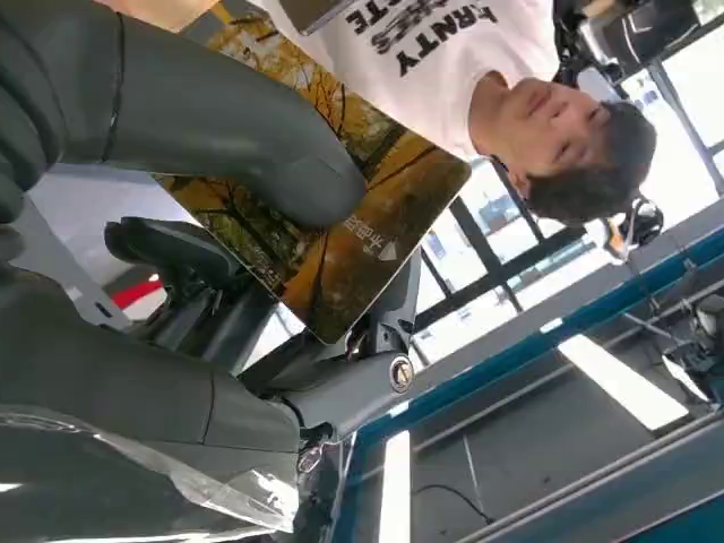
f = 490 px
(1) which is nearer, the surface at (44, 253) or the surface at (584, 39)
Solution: The surface at (44, 253), by the look of it.
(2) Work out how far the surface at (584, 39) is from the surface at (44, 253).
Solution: Straight line: 2.00 metres.
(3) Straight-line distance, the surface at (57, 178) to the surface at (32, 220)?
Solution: Roughly 1.66 metres.
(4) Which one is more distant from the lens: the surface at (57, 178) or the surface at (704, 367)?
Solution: The farther one is the surface at (57, 178).
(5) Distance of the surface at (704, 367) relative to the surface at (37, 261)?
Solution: Best guess: 2.22 metres.
